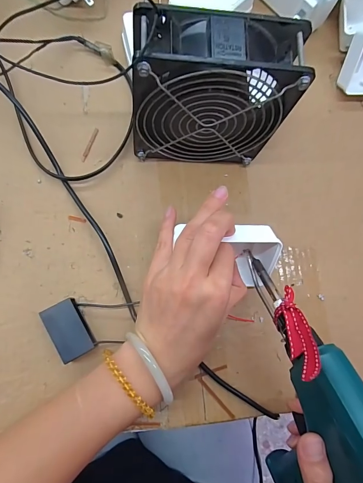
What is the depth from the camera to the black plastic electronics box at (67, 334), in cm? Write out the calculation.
Edges: (54, 304), (81, 357)
True size parallel to the image plane ≈ 5.0 cm
Size in pixels = √((81 - 54)² + (357 - 304)²) = 59 px
Focal length ≈ 300 px
Depth = focal length × true size / size in pixels = 300 × 5.0 / 59 = 25.4 cm
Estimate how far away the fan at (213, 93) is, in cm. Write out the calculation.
Edges: (133, 76), (315, 76)
True size parallel to the image plane ≈ 15.0 cm
Size in pixels = 315 - 133 = 182 px
Depth = focal length × true size / size in pixels = 300 × 15.0 / 182 = 24.7 cm
